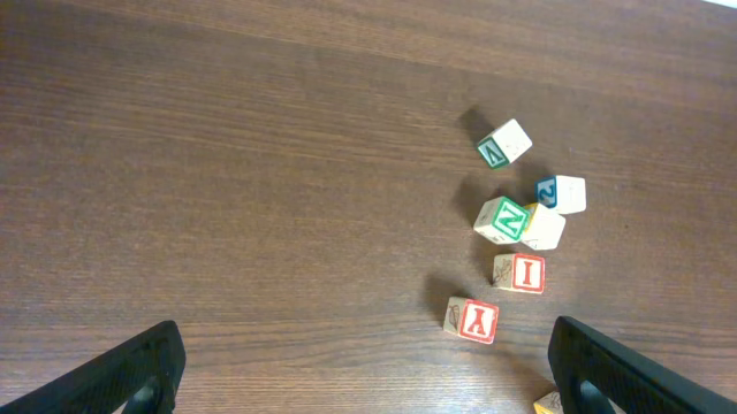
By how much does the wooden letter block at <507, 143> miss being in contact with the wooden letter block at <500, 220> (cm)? 3.3 centimeters
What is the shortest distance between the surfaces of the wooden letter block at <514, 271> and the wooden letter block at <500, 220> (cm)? 0.9 centimeters
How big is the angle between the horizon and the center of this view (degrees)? 74 deg
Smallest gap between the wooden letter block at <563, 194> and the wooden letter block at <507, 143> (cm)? 3.4 centimeters
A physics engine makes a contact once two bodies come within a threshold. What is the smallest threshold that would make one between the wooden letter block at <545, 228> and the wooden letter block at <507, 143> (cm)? 4.1 centimeters
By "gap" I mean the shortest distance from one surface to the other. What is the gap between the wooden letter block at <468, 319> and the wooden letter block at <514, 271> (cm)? 2.0 centimeters
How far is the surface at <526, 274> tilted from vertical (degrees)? 89 deg
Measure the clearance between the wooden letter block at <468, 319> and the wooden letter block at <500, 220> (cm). 5.7 centimeters
